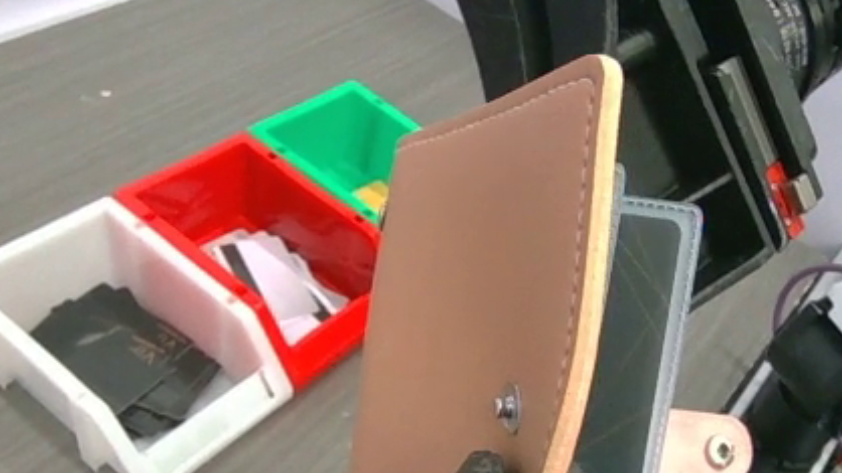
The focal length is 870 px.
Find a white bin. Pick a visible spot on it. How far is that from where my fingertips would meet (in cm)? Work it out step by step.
Where the fingertips would meet: pixel (522, 470), depth ~ 14.9 cm
White bin: pixel (95, 248), depth ~ 60.0 cm
Ahead = object depth - fingertip depth = 60.0 - 14.9 = 45.1 cm
Right of the fingertips ~ -30.3 cm
Down from the fingertips ~ -9.9 cm
Straight-line distance = sqrt(ahead**2 + right**2 + down**2) = sqrt(45.1**2 + (-30.3)**2 + (-9.9)**2) = 55.2 cm
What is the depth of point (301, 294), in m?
0.672
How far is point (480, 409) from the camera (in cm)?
14.3
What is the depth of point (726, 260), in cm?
22.4
